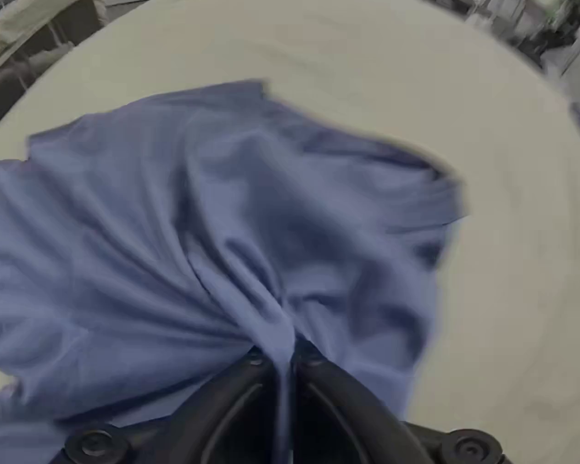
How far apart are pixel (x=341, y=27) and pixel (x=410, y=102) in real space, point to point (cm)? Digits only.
17.4
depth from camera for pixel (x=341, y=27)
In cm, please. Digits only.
28.6
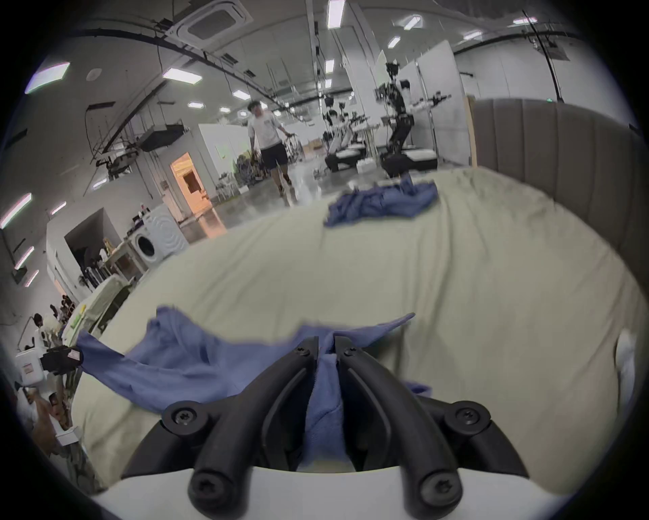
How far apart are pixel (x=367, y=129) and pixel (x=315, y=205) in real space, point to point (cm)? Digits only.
319.3
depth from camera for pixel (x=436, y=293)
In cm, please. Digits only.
25.2
